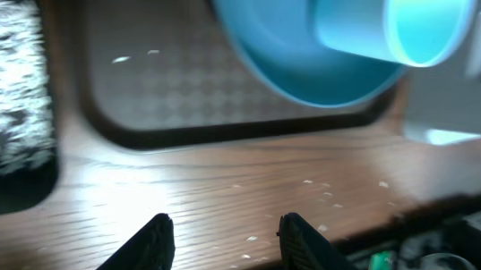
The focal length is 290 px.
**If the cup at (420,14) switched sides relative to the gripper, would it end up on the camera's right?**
no

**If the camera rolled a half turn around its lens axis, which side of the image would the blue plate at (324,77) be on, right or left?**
left

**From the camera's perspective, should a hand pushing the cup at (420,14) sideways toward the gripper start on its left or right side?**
right

